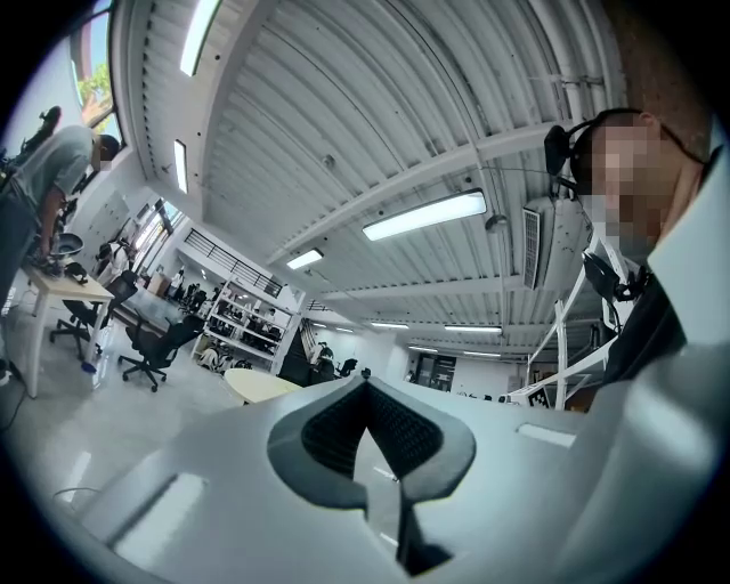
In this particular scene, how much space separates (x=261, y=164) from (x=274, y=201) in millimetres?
631

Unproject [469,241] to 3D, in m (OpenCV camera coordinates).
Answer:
(1.295, -0.620, 1.885)

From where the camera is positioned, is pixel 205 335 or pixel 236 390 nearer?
pixel 236 390

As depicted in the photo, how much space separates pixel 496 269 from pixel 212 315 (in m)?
5.09

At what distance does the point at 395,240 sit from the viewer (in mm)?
2323

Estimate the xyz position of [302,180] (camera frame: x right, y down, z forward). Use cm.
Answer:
(-74.2, -134.3, 181.0)

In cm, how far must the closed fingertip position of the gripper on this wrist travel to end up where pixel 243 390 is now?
138.5

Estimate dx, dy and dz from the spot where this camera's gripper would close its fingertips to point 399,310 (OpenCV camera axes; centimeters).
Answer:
(98.9, 49.2, 462.8)

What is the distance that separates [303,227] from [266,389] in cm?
238.6

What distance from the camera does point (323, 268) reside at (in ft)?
12.81

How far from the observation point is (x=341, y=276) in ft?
13.04

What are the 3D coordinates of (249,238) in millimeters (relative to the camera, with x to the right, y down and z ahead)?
(-2754, -1261, 3589)

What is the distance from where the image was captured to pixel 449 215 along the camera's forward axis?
4.144 ft

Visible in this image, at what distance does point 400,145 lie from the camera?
120.8 centimetres

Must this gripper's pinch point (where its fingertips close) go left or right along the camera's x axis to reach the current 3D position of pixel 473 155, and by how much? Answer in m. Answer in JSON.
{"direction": "right", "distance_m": 0.798}

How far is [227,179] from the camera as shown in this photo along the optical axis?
200.3 centimetres

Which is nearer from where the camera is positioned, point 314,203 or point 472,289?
point 314,203

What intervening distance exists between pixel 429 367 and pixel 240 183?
7.01 meters

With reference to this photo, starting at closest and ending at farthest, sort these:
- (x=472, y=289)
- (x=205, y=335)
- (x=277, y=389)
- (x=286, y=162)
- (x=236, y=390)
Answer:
(x=236, y=390), (x=277, y=389), (x=286, y=162), (x=472, y=289), (x=205, y=335)

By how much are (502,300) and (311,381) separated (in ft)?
9.81

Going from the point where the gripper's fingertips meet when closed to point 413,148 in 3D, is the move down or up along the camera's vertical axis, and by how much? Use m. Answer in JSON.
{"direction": "up", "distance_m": 1.285}

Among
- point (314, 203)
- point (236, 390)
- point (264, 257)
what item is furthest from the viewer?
point (264, 257)

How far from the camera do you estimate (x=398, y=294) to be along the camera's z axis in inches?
133.58

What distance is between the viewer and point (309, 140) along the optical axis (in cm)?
133.8

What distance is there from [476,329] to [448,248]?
2.13 meters

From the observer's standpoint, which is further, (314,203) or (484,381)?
(484,381)

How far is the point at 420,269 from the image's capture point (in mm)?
2752
